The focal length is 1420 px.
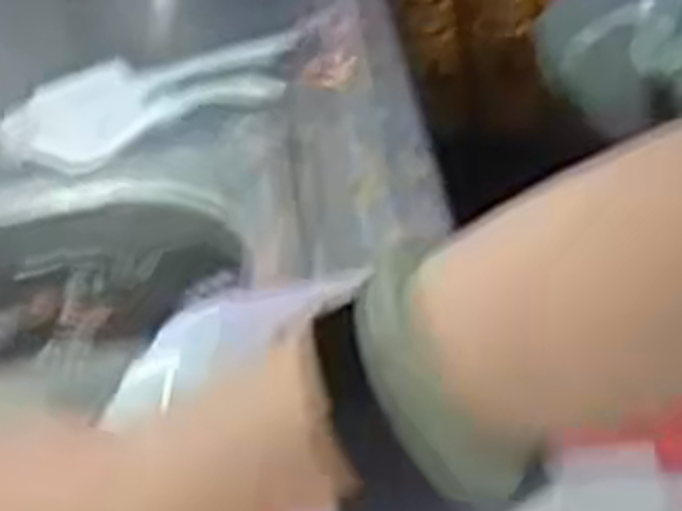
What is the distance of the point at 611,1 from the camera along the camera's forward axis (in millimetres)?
1578

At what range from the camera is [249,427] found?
1.376ft

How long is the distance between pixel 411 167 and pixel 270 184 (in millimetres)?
82

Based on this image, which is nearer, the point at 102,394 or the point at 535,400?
the point at 535,400

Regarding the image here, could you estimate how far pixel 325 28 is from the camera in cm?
96.4

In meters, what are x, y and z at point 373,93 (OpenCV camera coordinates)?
(0.020, -0.099, 0.864)

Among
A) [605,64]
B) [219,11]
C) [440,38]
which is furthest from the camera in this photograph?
[440,38]

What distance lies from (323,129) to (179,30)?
0.516 metres

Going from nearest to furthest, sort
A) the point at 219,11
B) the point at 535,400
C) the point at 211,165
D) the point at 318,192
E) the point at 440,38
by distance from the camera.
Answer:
1. the point at 535,400
2. the point at 318,192
3. the point at 211,165
4. the point at 219,11
5. the point at 440,38

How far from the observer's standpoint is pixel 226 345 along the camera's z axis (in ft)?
2.204

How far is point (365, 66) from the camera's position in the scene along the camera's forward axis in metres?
0.914

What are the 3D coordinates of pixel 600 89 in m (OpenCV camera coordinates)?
(0.277, -0.177, 1.505)

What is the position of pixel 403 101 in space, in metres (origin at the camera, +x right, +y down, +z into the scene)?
(0.037, -0.092, 0.852)

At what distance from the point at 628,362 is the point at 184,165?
0.508m

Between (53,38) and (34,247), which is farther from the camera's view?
(53,38)

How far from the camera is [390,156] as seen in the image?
30.41 inches

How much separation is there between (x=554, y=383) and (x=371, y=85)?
0.513 metres

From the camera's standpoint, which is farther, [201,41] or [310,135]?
[201,41]

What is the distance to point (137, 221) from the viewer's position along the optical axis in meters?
0.808

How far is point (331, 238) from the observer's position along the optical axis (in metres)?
0.743

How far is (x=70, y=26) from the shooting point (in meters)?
1.308

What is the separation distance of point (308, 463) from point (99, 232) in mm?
429

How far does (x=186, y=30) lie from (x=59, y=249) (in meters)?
0.496
